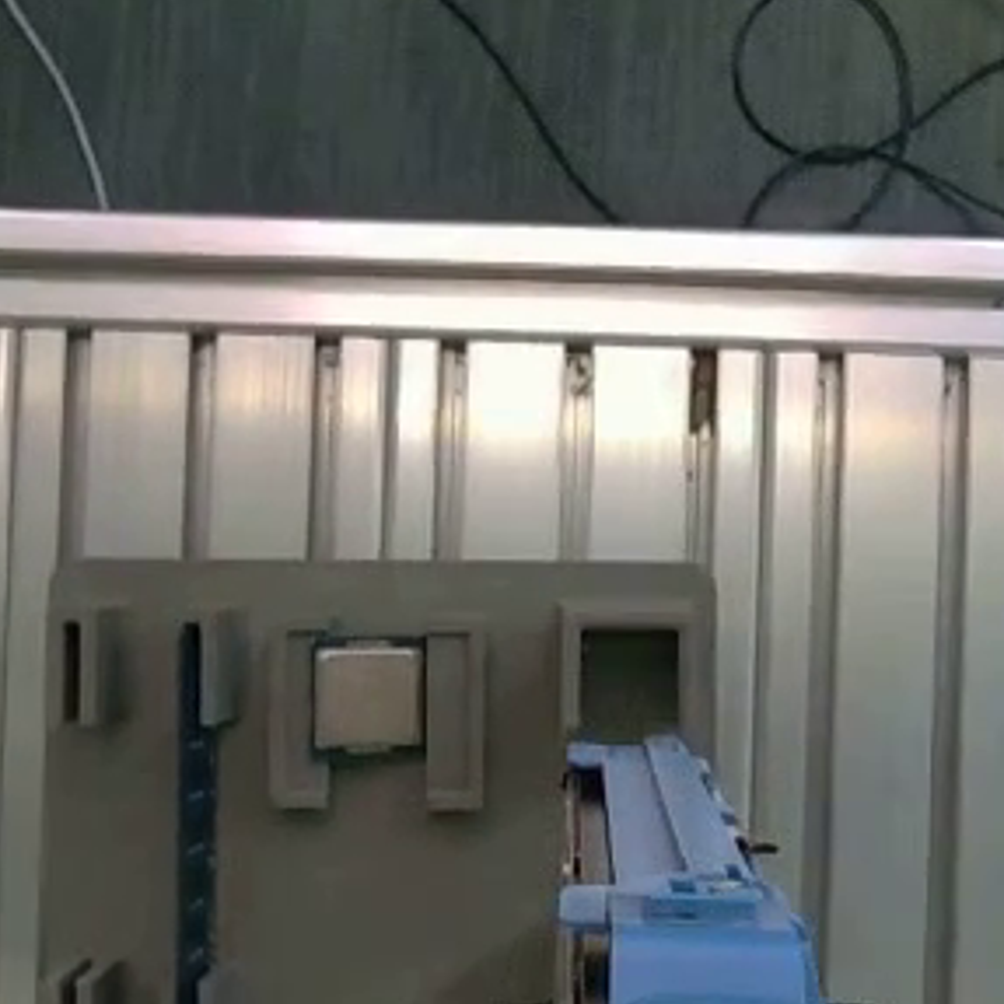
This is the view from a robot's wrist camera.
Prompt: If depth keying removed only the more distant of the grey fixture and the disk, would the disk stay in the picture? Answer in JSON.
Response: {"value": "yes"}

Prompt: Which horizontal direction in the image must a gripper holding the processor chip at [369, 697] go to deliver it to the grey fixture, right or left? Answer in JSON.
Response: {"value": "right"}

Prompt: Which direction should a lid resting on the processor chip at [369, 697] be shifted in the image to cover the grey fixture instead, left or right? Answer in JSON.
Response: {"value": "right"}

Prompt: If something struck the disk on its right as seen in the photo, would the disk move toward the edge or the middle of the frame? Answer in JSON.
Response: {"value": "the middle"}

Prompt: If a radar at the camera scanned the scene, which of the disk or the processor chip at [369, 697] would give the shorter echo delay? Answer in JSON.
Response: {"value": "the disk"}

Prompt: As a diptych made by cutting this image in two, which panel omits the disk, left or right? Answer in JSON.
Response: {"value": "left"}

